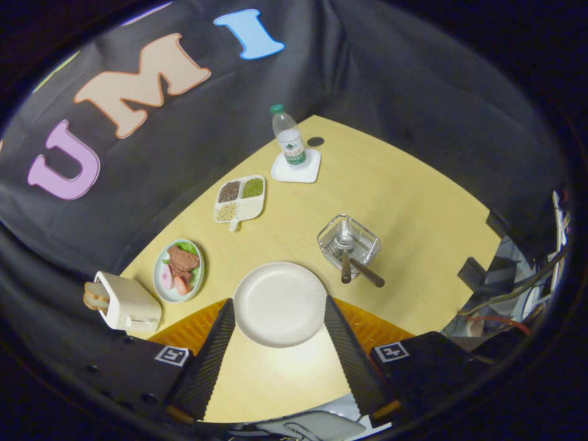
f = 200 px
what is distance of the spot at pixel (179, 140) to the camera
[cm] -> Roughly 49.8 cm from the viewpoint.
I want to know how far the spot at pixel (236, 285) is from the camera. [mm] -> It's about 429 mm away.
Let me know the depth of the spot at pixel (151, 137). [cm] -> Maybe 42.9 cm.
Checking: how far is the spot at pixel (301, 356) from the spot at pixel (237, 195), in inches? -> They're about 19.7 in apart.
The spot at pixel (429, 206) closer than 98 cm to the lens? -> yes
